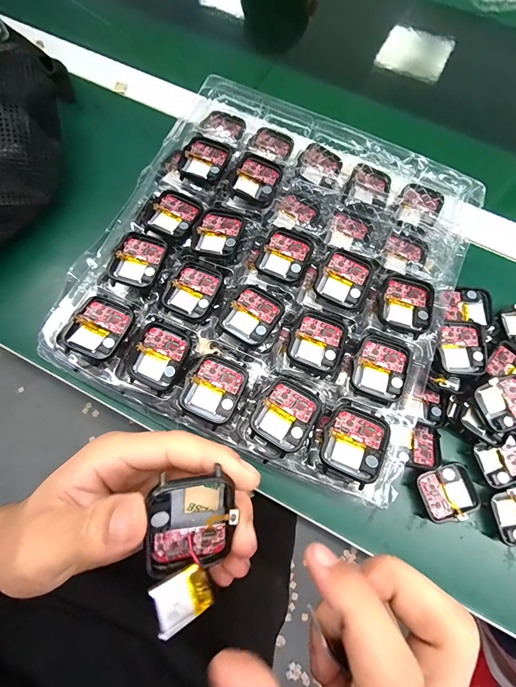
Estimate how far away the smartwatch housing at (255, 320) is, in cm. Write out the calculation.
Edges: (265, 294), (239, 339)
Physical size ≈ 3.9 cm
Size in pixels = √((265 − 239)² + (339 − 294)²) = 52 px
Focal length ≈ 310 px
Distance from the camera = focal length × physical size ÷ size in pixels = 310 × 3.9 ÷ 52 = 23.2 cm
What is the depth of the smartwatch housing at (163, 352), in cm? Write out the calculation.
Edges: (173, 326), (144, 384)
Physical size ≈ 4.6 cm
Size in pixels = √((173 − 144)² + (384 − 326)²) = 65 px
Distance from the camera = focal length × physical size ÷ size in pixels = 310 × 4.6 ÷ 65 = 21.9 cm
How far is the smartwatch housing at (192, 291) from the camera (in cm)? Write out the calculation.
Edges: (211, 263), (183, 318)
Physical size ≈ 4.7 cm
Size in pixels = √((211 − 183)² + (318 − 263)²) = 62 px
Distance from the camera = focal length × physical size ÷ size in pixels = 310 × 4.7 ÷ 62 = 23.5 cm
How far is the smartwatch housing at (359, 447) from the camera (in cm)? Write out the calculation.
Edges: (369, 415), (343, 475)
Physical size ≈ 4.2 cm
Size in pixels = √((369 − 343)² + (475 − 415)²) = 65 px
Distance from the camera = focal length × physical size ÷ size in pixels = 310 × 4.2 ÷ 65 = 20.0 cm
